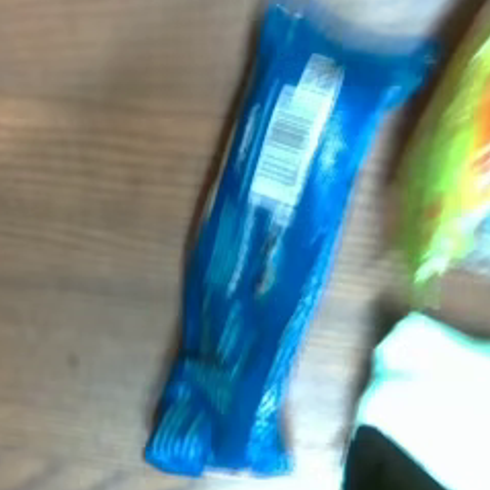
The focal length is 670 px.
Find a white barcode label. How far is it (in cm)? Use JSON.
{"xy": [302, 105], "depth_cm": 21.4}
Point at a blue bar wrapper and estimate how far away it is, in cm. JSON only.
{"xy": [335, 74], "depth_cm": 21.1}
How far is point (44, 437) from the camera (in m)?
0.298
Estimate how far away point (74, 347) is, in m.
0.284
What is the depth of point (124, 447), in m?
0.293
